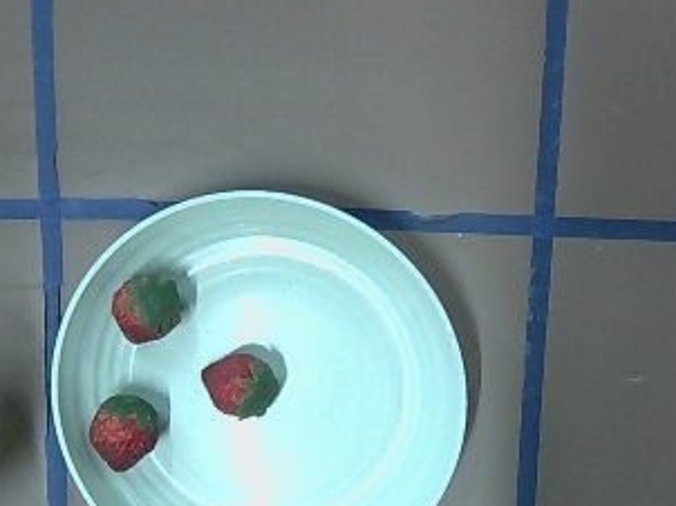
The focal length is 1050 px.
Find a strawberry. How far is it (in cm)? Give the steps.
Position in the image: (126, 424)
Edge pixels: (98, 454), (149, 403)
Apparent span = √((149 - 98)² + (454 - 403)²) = 72 px
Real span ≈ 3.3 cm
Distance from the camera = focal length · real span / apparent span = 1050 · 3.3 / 72 = 48.1 cm
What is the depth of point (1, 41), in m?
0.49
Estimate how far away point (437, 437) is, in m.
0.51
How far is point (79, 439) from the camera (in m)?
0.50
